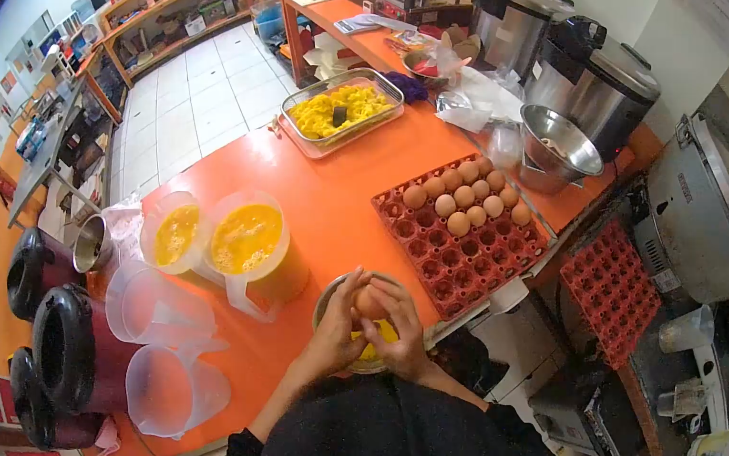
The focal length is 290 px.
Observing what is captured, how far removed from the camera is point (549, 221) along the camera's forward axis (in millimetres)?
651

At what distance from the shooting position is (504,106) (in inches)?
27.64

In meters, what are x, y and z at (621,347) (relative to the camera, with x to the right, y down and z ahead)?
(0.601, 0.272, 0.443)

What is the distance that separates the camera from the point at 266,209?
0.425 m

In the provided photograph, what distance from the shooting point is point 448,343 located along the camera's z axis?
122.4cm

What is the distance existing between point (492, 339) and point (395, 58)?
1.314 meters

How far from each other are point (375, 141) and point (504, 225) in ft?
1.198

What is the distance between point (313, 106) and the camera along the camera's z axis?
72.7 cm

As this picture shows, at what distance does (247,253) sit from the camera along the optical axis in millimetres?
396

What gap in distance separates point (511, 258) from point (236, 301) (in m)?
0.504

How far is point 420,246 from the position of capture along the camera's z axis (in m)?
0.556

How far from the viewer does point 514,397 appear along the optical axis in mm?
1200

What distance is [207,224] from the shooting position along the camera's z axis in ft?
1.359

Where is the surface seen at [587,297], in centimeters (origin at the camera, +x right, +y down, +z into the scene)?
(49.5, 14.7, 50.0)

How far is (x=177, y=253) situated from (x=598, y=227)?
0.962 meters

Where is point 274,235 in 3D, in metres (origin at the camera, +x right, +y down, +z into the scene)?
(-0.129, 0.010, 0.405)

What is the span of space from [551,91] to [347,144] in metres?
0.584
